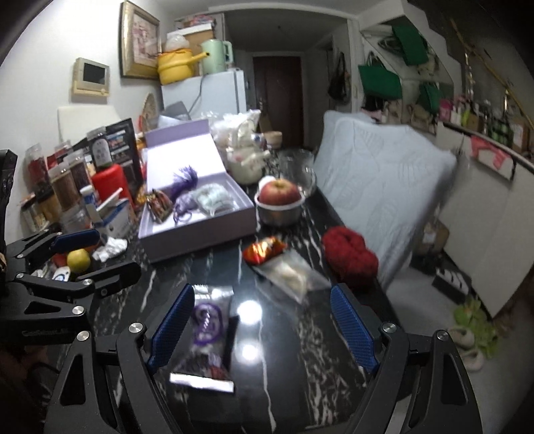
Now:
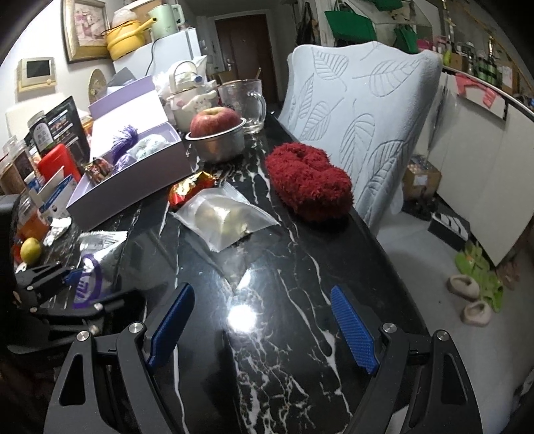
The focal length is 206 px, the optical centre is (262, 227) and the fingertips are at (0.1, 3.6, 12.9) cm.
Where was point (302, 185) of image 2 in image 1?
[350, 264]
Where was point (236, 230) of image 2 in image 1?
[304, 287]
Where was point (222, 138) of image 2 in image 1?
[287, 210]
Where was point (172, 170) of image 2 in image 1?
[242, 228]
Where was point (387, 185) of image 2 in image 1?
[400, 258]
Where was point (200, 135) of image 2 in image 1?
[269, 203]
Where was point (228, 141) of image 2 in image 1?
[290, 213]
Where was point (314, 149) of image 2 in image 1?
[356, 235]
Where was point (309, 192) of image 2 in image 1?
[354, 269]
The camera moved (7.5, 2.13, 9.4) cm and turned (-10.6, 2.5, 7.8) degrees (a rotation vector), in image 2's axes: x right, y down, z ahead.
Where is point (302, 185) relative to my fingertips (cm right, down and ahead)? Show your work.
Match in image 1: (350, 264)
Lens distortion: too large to triangulate
Depth ≈ 17.1 cm
Right of the camera = (x - centre x) * depth / focal length = (302 - 262) * 17.1 / 206 = 3.3 cm
Down from the camera = (y - centre y) * depth / focal length = (185 - 227) * 17.1 / 206 = -3.5 cm
From the fingertips = (right, down, depth) - fingertips = (3.3, -3.5, 17.1) - (0.1, 3.6, 12.9) = (3.2, -7.1, 4.2) cm
If I closed now, would that point be between the fingertips? no
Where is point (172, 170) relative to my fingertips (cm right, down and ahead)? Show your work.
Match in image 1: (242, 228)
Lens distortion: too large to triangulate
Depth ≈ 27.9 cm
Right of the camera ≈ -13.5 cm
Down from the camera ≈ -8.6 cm
From the fingertips = (right, down, depth) - fingertips = (-13.5, -8.6, 27.9) - (0.1, 3.6, 12.9) = (-13.6, -12.2, 15.0) cm
If I closed now, would that point be between the fingertips? no
